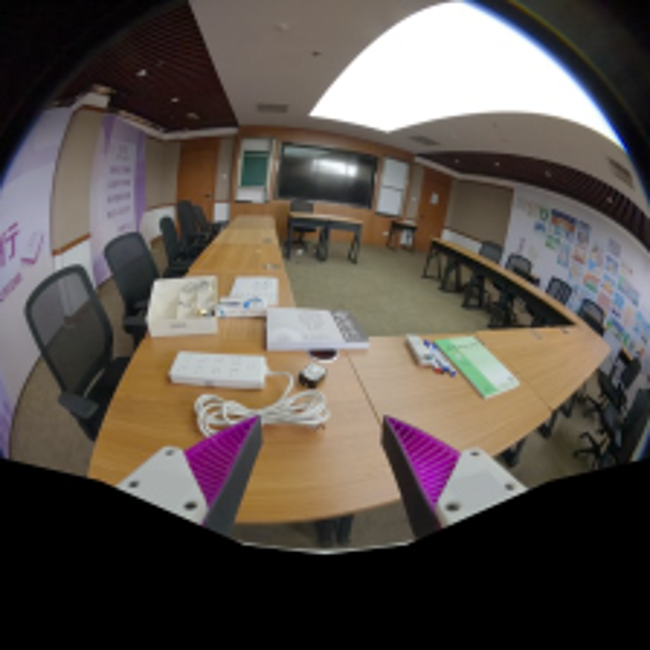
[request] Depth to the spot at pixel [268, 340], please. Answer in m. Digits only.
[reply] 0.652
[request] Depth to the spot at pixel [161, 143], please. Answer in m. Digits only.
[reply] 3.282
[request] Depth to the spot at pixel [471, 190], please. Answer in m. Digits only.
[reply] 5.232
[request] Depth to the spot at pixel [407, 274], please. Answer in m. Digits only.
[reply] 4.281
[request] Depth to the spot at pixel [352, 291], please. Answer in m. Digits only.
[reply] 3.150
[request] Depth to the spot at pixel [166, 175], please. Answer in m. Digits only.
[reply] 3.966
